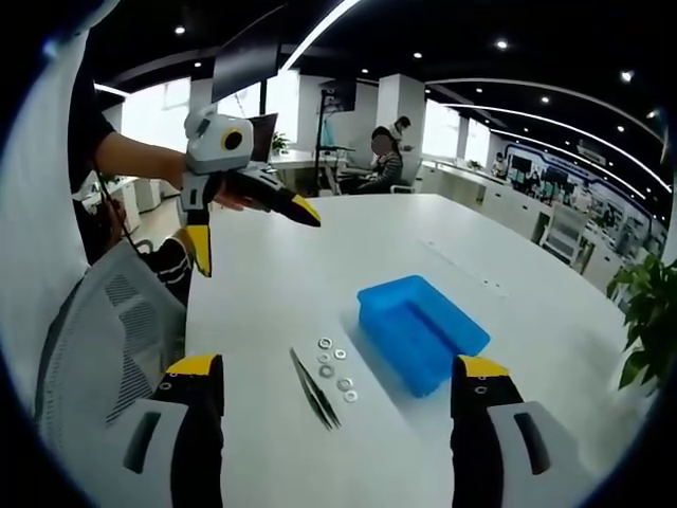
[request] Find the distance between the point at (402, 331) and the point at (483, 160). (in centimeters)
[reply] 745.9 cm
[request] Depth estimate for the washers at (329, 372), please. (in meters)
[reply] 0.250 m
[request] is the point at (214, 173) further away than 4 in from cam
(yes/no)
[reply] yes
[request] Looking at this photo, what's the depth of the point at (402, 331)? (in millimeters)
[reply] 311 mm
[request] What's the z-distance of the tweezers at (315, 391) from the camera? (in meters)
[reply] 0.225 m
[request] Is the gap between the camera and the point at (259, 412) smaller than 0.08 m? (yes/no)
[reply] no
